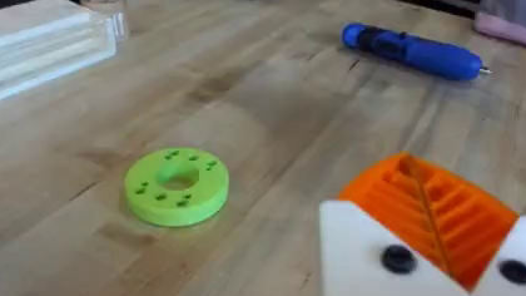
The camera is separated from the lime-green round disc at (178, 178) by 41.2 cm.
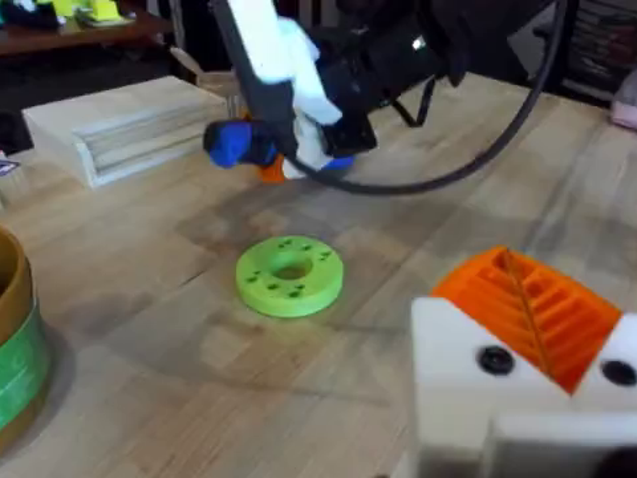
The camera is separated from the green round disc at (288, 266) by 42.4 cm.
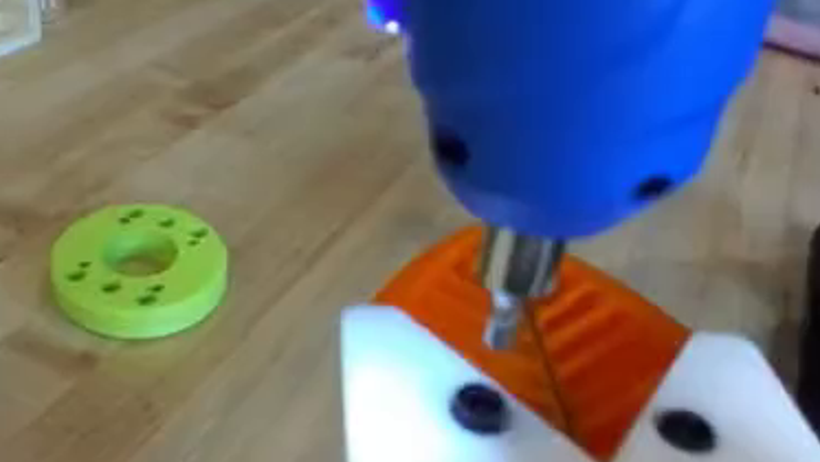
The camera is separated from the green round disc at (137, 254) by 42.2 cm.
